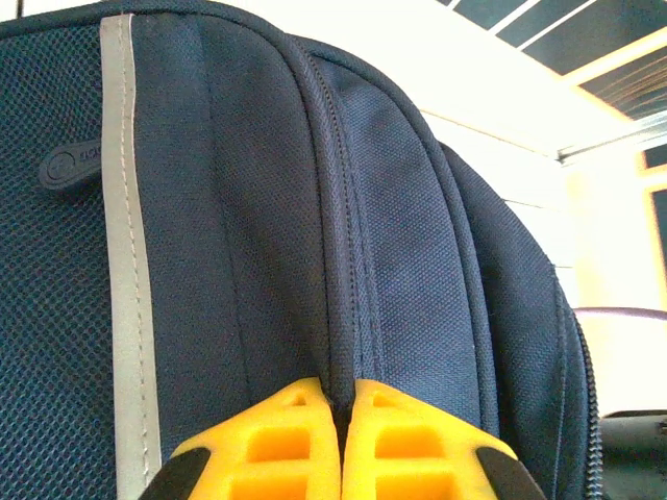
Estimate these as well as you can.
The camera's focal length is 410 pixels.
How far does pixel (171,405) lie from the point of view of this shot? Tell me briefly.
Looks like 100 mm.

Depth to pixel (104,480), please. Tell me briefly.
Roughly 96 mm.

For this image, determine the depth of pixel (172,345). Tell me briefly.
Maybe 105 mm.

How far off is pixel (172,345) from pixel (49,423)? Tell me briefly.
Around 33 mm.

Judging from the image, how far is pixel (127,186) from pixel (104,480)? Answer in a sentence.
I'd say 74 mm.

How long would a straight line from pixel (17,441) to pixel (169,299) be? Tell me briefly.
About 46 mm apart.

